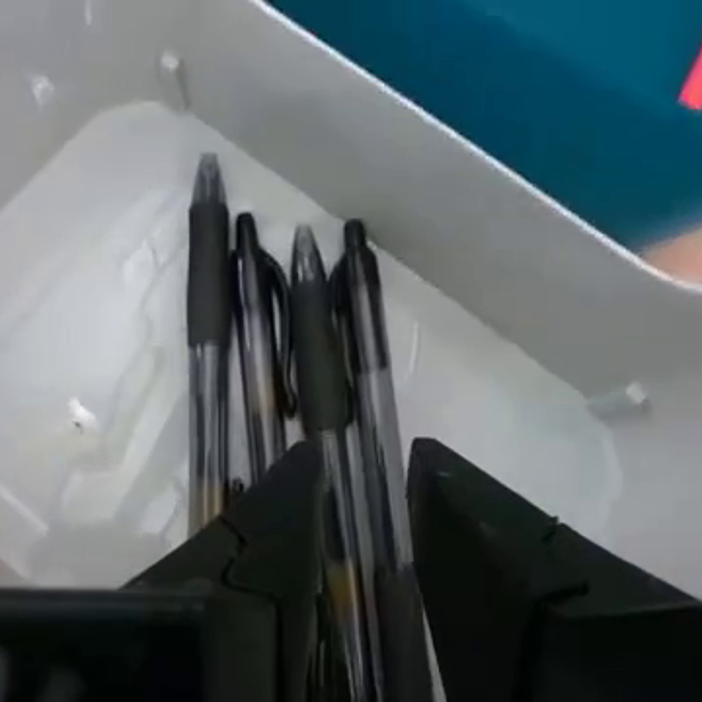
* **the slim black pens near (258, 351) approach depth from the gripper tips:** 54mm.
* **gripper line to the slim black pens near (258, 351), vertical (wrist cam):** 2mm up.
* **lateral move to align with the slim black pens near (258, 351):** 22mm to the left.
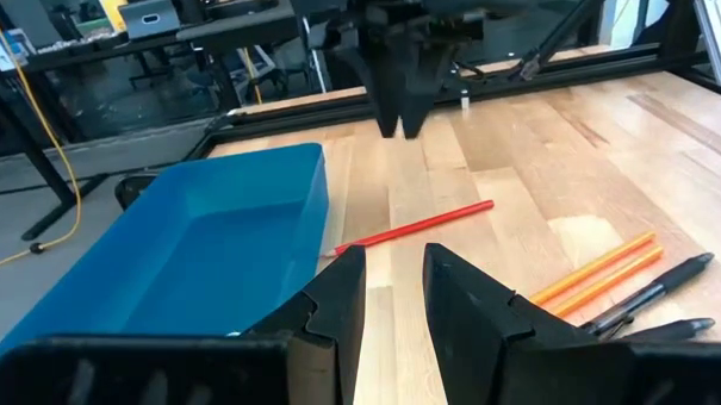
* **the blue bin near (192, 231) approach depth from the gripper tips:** 296mm.
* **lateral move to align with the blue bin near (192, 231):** 201mm to the left.
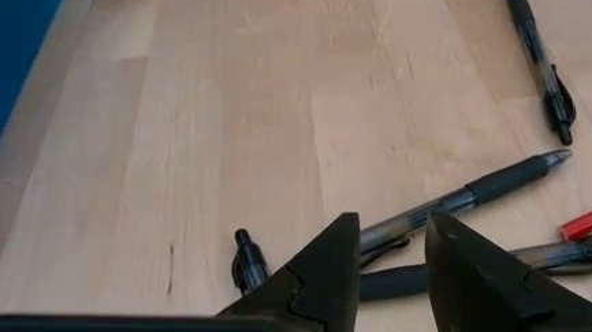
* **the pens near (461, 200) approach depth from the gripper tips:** 75mm.
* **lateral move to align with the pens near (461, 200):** 36mm to the right.
